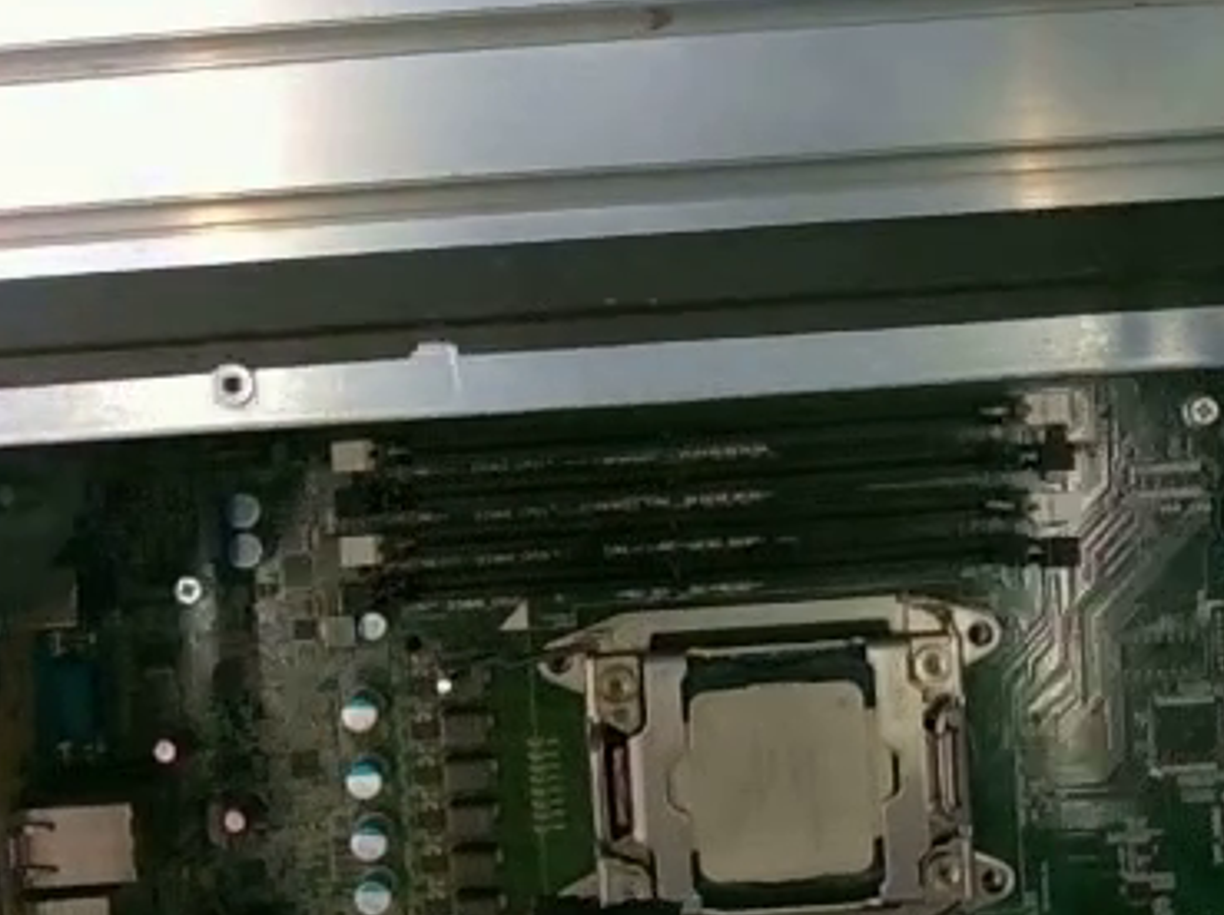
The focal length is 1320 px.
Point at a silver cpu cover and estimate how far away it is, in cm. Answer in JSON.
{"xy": [777, 760], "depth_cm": 28.6}
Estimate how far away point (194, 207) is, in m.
0.32
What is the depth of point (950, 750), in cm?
28.8
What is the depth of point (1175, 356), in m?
0.14
